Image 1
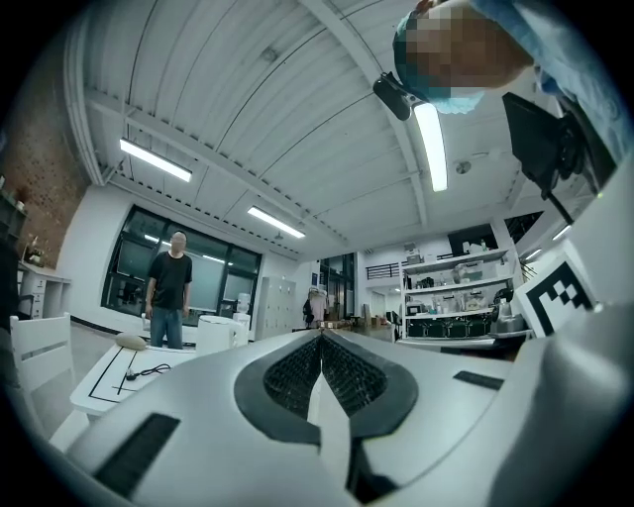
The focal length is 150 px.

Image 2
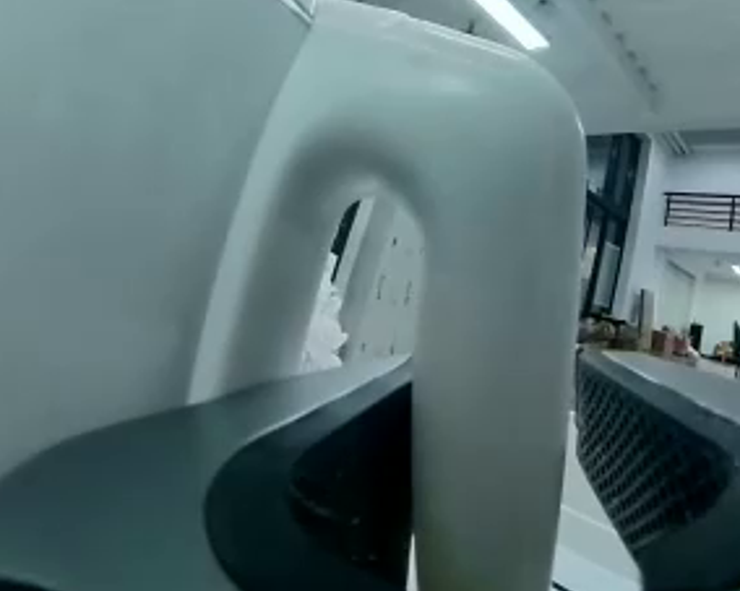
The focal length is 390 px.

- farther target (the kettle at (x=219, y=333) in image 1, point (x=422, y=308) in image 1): point (x=422, y=308) in image 1
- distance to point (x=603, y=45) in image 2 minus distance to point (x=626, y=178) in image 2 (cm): -334
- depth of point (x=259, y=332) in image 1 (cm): 323
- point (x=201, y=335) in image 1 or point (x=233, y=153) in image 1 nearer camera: point (x=201, y=335) in image 1
